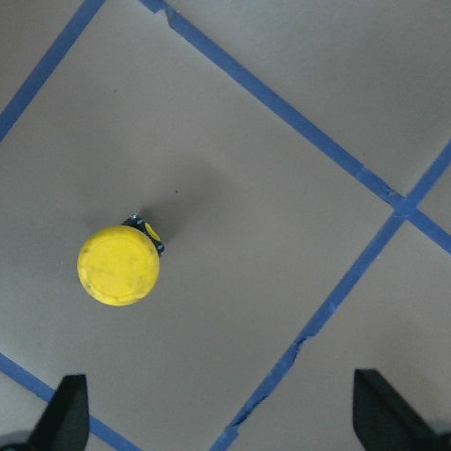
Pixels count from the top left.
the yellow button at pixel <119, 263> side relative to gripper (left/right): left
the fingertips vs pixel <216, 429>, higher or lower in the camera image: higher
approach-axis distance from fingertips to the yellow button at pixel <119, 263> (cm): 5.0
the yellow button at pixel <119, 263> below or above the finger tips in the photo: above
